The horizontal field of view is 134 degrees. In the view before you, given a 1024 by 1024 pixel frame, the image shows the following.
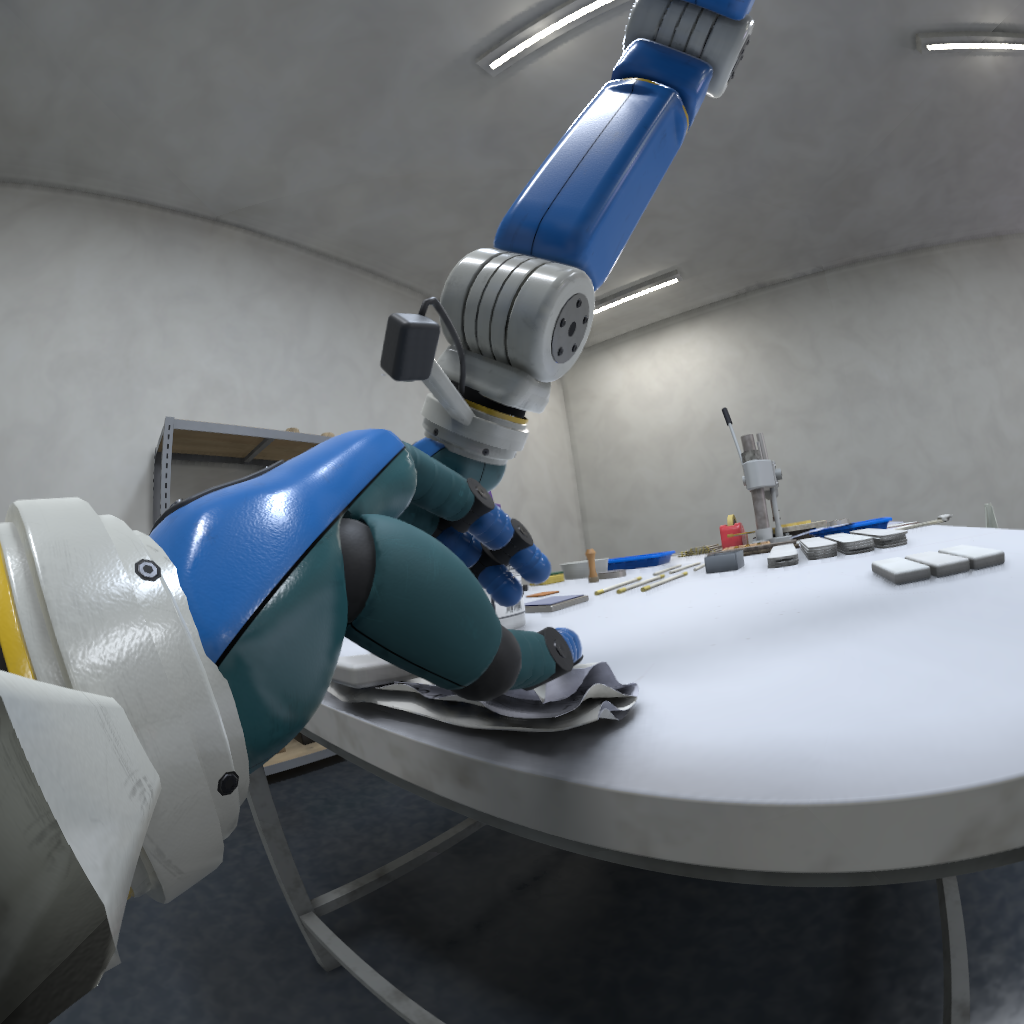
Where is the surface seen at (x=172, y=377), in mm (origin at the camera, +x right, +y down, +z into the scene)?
(-1698, -673, 1653)

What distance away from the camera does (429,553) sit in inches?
3.55

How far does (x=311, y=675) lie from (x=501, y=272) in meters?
0.212

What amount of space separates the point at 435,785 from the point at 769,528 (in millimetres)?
1647

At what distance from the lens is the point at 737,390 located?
347.6 cm

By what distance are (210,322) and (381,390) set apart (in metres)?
1.215

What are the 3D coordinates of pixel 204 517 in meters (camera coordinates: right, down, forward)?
(-0.049, 0.001, 0.058)

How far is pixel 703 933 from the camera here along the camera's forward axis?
534 mm

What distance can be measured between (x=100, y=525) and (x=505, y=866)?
4.238 feet

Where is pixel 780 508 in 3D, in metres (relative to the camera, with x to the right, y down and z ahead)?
(2.290, -0.030, 3.249)

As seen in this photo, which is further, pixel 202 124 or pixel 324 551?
pixel 202 124

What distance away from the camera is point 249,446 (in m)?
1.787

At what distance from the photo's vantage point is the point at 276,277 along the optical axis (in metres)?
2.161

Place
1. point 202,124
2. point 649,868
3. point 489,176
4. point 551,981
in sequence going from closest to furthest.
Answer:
point 649,868 → point 551,981 → point 202,124 → point 489,176

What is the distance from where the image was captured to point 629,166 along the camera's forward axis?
0.198 m

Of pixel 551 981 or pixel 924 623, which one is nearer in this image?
pixel 924 623

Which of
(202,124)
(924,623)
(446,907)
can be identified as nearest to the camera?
(924,623)

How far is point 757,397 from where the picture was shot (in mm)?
3361

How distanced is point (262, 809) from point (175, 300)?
2.405 metres

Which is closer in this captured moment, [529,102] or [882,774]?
[882,774]

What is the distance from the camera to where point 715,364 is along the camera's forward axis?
3.597m

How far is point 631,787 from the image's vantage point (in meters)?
0.120

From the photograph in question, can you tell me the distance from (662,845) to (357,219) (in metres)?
3.019
